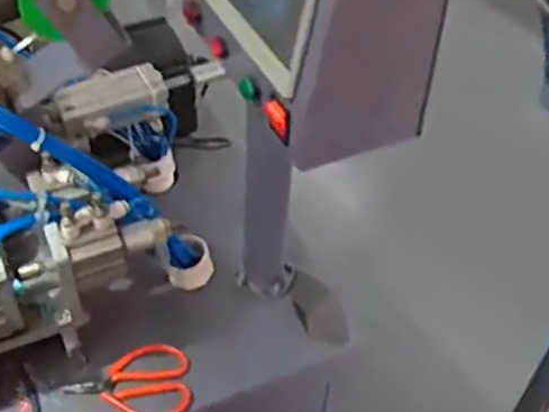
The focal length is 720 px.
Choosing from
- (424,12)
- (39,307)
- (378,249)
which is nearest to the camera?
(424,12)

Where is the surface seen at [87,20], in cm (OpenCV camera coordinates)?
(-14.7, -14.6, 55.2)

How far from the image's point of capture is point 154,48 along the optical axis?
2.768 ft

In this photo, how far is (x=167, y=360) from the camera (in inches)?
26.51

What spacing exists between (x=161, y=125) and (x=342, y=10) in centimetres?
35.2

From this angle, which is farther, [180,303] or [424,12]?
[180,303]

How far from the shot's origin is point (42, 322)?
0.610 metres

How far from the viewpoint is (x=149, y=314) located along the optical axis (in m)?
0.731

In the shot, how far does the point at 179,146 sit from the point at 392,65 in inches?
18.02

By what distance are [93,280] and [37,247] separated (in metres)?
0.097

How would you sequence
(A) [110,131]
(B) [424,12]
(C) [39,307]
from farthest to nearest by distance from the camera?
(A) [110,131] → (C) [39,307] → (B) [424,12]

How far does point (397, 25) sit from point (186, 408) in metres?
0.384

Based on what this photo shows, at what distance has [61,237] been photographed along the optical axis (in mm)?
575

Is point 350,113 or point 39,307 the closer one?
point 350,113

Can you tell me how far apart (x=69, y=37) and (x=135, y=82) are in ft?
0.532

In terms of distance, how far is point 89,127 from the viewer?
2.228ft

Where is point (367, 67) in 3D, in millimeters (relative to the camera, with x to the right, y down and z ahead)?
(57, -86, 461)

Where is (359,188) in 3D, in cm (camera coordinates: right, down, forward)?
(19.7, -4.2, 173.8)

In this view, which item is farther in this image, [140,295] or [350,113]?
[140,295]

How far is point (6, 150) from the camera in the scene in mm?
591

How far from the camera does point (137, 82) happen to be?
2.345ft

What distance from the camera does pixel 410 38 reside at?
1.505 feet

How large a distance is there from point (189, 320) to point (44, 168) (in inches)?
8.72
